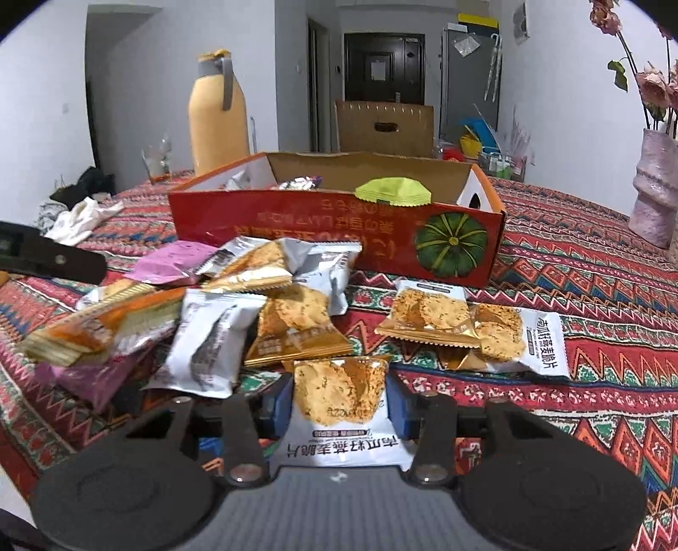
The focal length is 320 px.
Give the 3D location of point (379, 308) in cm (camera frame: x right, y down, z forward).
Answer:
(2.9, 0.2, 23.1)

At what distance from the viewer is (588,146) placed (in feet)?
2.720

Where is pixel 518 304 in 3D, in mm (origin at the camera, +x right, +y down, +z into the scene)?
(147, -2, 232)

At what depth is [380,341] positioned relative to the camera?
0.661 feet

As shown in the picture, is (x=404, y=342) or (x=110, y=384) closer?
(x=110, y=384)

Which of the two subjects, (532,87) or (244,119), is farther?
(532,87)

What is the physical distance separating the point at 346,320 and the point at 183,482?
0.176 m

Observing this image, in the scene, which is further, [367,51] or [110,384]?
[367,51]

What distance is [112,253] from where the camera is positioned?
33.3 centimetres

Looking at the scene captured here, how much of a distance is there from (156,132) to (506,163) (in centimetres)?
342.2

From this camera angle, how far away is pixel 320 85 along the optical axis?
3.218 m

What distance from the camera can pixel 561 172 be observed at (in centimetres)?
111.8

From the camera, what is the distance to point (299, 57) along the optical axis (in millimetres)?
2493

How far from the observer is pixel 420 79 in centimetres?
360.9

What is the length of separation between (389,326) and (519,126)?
2.319m

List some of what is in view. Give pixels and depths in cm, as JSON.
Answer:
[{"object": "cracker packet", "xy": [341, 407], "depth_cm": 12.5}]

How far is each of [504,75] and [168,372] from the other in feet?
10.178

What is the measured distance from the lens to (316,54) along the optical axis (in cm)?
291.9
